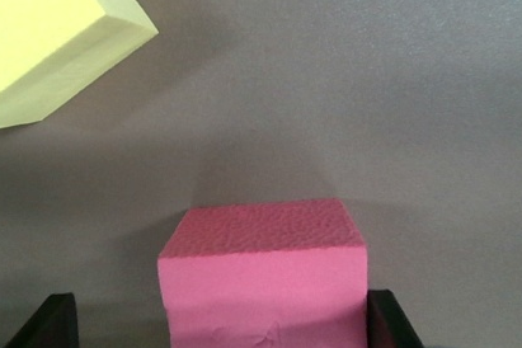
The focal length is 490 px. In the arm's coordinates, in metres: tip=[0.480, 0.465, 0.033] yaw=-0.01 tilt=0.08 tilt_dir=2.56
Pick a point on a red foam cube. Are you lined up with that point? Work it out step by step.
Red foam cube: at (264, 304)
Spot straight below the gripper: (222, 300)
Error right in the picture ≈ 0.016 m
Error up in the picture ≈ 0.010 m
Picture right, in the arm's axes = (cos(yaw), sin(yaw)) = (cos(-0.01), sin(-0.01)) = (1.000, -0.010)
Picture up, in the arm's axes = (-sin(yaw), cos(yaw)) = (0.010, 1.000)
Move = error right × picture right + error up × picture up = 0.016 × (1.000, -0.010) + 0.010 × (0.010, 1.000) = (0.016, 0.010) m
Target = tip + move = (0.480, 0.465) + (0.016, 0.010) = (0.496, 0.475) m
Length of the move = √(0.016² + 0.010²) = 0.019 m
Lined up (within 0.02 m)? 0.019 < 0.02, so yes
